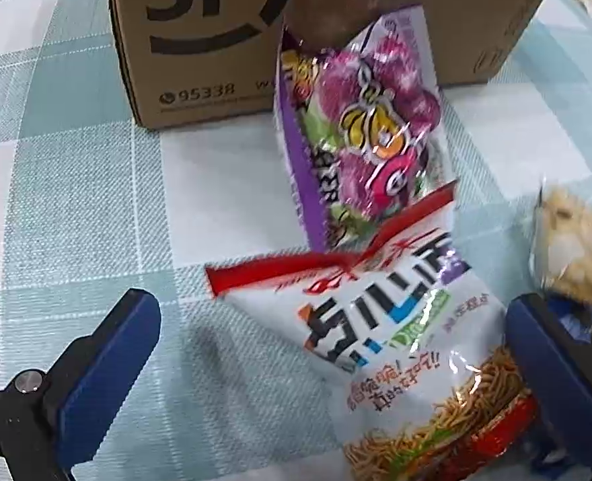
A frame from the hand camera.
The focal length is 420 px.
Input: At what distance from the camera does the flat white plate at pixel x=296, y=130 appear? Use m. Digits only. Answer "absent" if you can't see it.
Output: absent
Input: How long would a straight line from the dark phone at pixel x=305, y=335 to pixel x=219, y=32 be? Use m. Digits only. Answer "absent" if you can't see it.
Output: absent
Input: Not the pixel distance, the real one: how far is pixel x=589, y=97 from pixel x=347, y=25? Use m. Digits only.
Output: 0.239
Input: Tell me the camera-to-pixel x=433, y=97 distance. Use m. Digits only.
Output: 0.171
